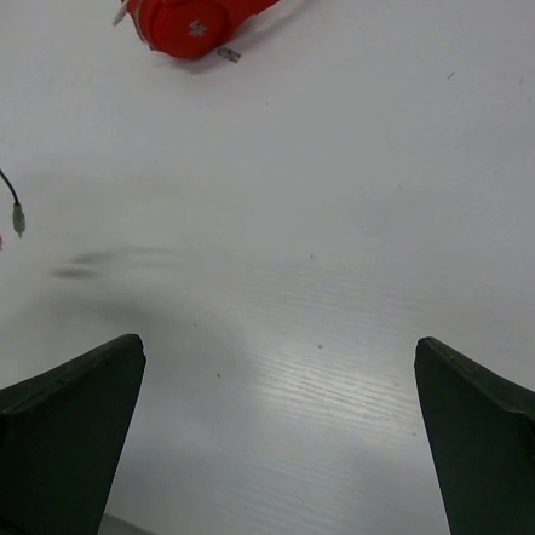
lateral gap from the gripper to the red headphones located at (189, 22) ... Left: 3.4 inches.
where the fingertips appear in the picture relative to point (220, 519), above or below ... Above.
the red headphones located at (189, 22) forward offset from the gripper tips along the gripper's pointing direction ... 13.4 inches.
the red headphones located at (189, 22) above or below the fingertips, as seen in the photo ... Above.
